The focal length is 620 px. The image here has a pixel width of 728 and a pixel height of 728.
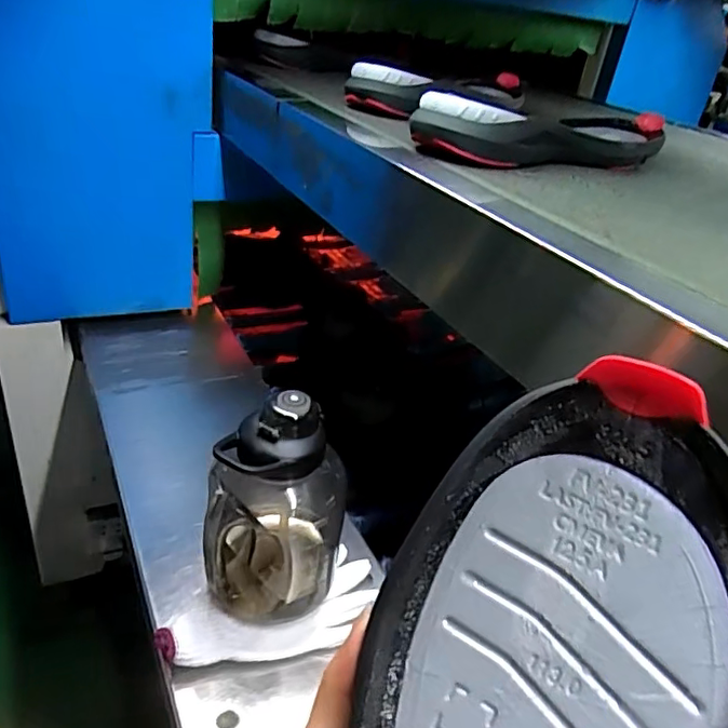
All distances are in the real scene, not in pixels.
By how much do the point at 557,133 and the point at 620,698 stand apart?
48.5cm

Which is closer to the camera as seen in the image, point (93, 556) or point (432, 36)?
point (432, 36)

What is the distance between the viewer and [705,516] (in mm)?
195

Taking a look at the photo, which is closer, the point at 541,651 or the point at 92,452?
the point at 541,651

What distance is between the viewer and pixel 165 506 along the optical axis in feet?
2.316

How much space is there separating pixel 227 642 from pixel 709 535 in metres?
0.477

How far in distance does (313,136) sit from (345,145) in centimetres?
7.0

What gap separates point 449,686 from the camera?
0.202 m

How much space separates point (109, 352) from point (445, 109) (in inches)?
26.16

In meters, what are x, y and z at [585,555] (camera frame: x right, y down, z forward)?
(0.073, 0.063, 0.204)

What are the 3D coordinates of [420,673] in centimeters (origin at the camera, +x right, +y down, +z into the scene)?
(1.9, 10.3, 20.6)

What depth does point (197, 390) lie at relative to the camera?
36.27 inches

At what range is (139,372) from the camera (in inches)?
36.52

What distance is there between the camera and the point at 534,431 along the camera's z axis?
21.6 cm

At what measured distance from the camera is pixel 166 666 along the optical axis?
21.29 inches

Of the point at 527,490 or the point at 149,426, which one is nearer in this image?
the point at 527,490

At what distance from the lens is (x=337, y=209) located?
635mm

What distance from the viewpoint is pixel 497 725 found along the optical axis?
19.5 centimetres

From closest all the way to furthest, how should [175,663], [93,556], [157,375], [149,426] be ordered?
[175,663] → [149,426] → [157,375] → [93,556]

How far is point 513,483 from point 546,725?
75mm

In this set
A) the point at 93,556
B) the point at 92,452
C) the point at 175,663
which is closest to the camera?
the point at 175,663

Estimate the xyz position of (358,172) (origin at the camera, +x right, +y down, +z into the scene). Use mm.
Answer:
(-6, -181, 584)

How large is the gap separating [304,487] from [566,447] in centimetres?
34.7
